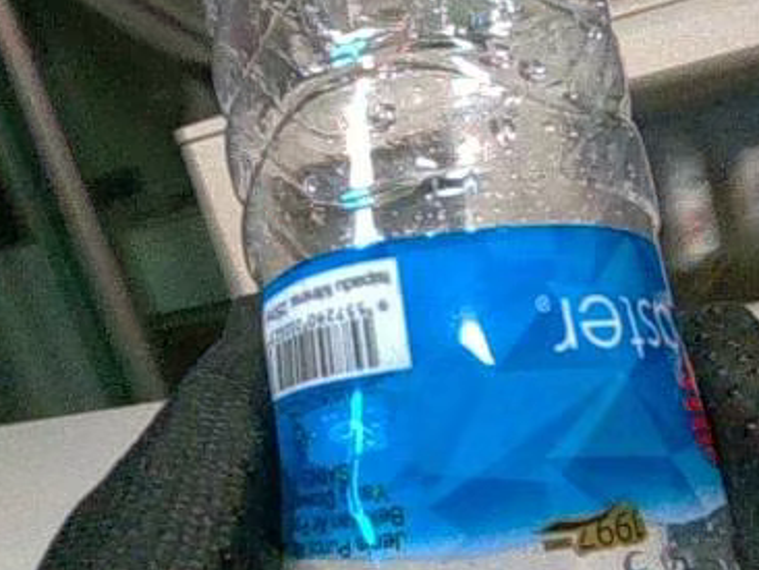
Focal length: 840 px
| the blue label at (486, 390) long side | 38 mm. |
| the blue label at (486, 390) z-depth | 68 mm. |
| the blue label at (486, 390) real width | 26 mm. |
